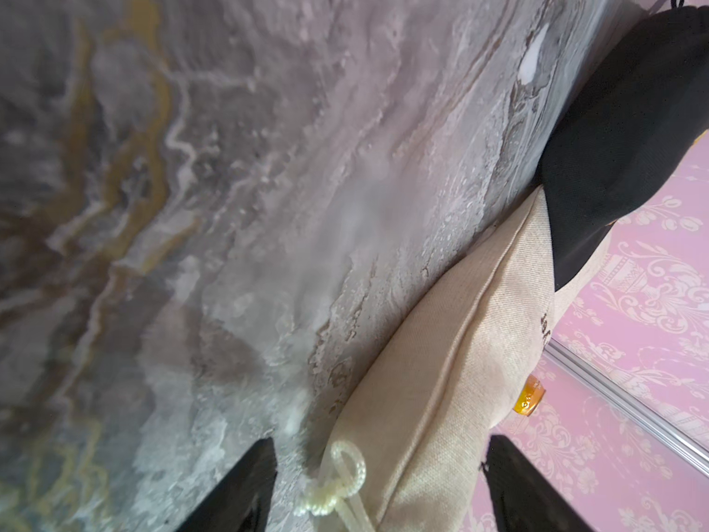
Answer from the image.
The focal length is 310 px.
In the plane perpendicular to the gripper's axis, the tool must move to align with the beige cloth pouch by 0.2 cm right and 4.1 cm down.
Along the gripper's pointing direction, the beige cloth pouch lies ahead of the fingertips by 1.0 cm.
